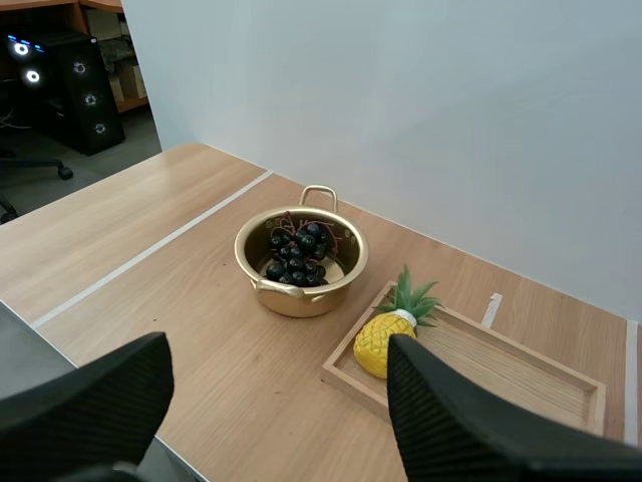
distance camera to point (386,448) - 37 centimetres
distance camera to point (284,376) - 43 centimetres
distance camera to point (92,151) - 219 centimetres
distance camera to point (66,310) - 47 centimetres
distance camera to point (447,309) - 48 centimetres
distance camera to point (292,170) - 72 centimetres
